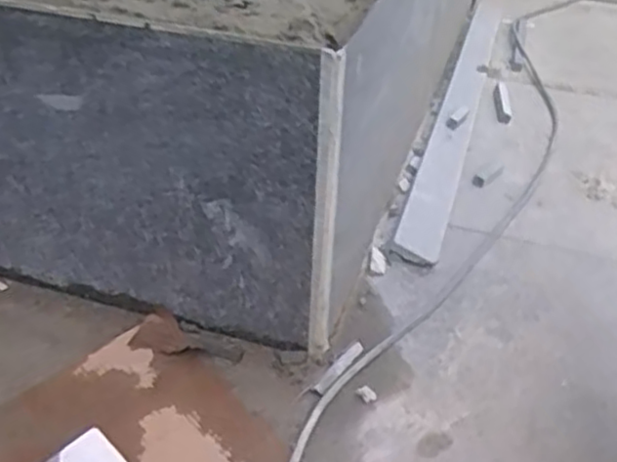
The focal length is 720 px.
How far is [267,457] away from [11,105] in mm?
488

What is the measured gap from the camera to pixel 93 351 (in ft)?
2.879

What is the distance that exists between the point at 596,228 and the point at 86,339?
31.32 inches

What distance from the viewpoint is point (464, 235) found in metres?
1.104

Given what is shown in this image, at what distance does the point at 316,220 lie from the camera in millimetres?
772

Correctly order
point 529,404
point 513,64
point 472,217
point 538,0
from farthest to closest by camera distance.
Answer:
point 538,0 → point 513,64 → point 472,217 → point 529,404

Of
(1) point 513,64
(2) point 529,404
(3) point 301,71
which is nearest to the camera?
(3) point 301,71

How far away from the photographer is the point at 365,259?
104.3 centimetres

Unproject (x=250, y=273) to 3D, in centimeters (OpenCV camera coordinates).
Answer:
(-6.8, 4.9, 83.6)

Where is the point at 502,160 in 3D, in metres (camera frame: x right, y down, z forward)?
(0.350, -0.127, 1.292)

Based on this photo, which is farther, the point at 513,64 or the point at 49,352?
the point at 513,64

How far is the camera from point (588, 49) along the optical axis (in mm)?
1810

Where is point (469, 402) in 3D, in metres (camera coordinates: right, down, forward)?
(0.191, 0.204, 0.853)

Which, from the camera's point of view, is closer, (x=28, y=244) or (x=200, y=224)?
(x=200, y=224)

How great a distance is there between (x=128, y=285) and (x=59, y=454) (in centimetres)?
24.5

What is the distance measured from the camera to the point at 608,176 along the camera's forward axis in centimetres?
127.2

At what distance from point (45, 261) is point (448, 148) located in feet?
2.360

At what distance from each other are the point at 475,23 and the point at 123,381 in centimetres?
139.1

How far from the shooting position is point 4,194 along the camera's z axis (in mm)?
892

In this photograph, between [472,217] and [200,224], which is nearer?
[200,224]

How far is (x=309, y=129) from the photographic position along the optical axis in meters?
0.706

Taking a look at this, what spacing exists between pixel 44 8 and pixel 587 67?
135.3cm

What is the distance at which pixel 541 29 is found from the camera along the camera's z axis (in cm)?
190.3
